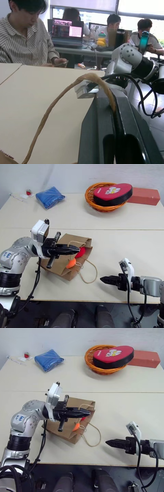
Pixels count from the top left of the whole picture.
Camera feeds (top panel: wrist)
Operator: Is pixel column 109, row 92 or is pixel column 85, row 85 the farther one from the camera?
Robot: Pixel column 85, row 85
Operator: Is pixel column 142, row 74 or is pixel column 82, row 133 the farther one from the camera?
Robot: Pixel column 142, row 74
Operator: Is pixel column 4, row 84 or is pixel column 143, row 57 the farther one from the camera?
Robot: Pixel column 4, row 84
